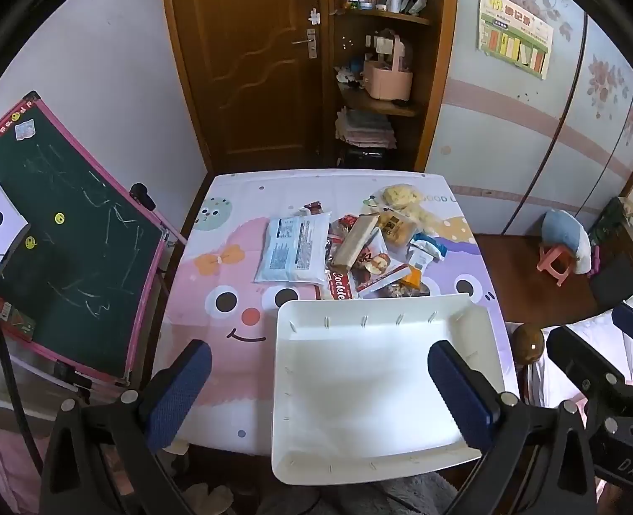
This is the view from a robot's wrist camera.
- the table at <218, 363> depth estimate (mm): 376
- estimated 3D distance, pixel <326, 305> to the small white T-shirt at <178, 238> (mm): Small white T-shirt not visible
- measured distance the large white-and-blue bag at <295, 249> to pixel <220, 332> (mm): 198
